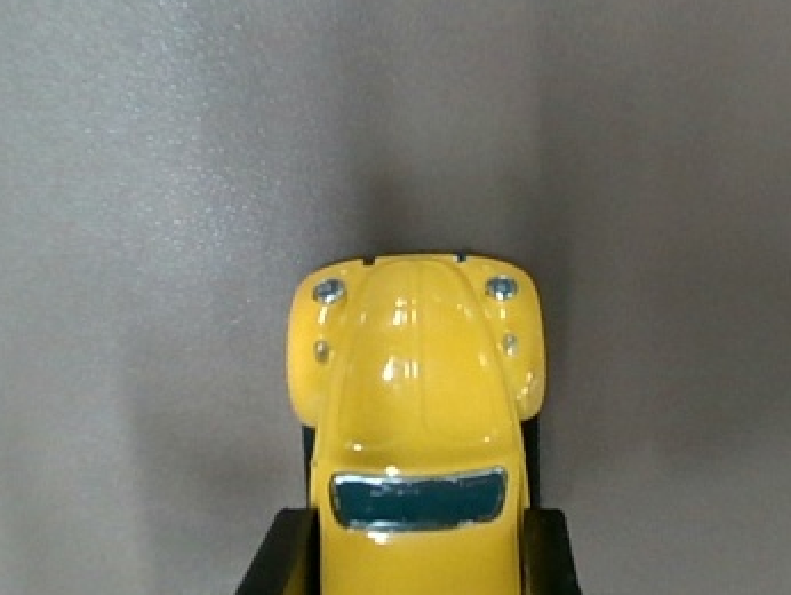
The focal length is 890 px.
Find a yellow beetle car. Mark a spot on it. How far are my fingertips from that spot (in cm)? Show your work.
Where the fingertips would meet: pixel (417, 558), depth ≈ 16.4 cm
Yellow beetle car: pixel (417, 360), depth ≈ 15.0 cm
Forward = object depth - fingertip depth = 15.0 - 16.4 = -1.4 cm
Right of the fingertips ≈ 0.1 cm
Down from the fingertips ≈ -3.9 cm
Straight-line distance = sqrt(forward^2 + right^2 + down^2) = sqrt((-1.4)^2 + 0.1^2 + (-3.9)^2) = 4.1 cm
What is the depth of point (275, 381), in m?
0.176
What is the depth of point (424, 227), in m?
0.176
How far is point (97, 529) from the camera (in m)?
0.175
